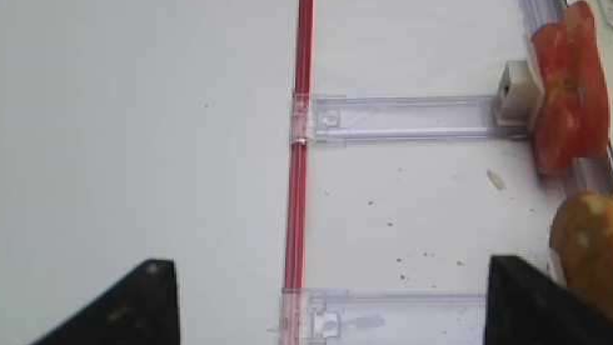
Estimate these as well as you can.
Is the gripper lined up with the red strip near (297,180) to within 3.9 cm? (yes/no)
No.
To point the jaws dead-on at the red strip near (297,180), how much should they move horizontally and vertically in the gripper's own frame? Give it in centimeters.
Left: 2 cm and down: 8 cm.
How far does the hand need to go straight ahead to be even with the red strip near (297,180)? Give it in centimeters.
25 cm.
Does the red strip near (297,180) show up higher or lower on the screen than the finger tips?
Higher.
